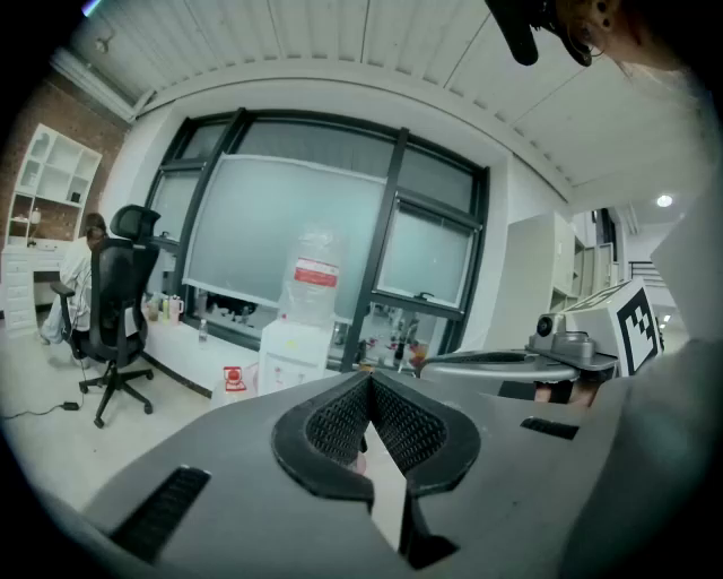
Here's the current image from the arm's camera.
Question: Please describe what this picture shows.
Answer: The picture shows a fisheye view of an indoor room past a gripper, with a water dispenser in front of large dark-framed windows, a person seated near a black office chair at a desk on the left, and white shelving.

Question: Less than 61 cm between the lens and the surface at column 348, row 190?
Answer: nope

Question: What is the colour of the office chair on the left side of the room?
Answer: The office chair is black.

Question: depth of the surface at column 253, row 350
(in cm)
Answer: 119.0 cm

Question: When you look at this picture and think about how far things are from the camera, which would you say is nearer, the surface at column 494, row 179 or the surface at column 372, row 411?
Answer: the surface at column 372, row 411

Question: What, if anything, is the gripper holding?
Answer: Nothing appears to be held.

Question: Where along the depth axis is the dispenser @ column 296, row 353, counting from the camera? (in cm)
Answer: 65.5 cm

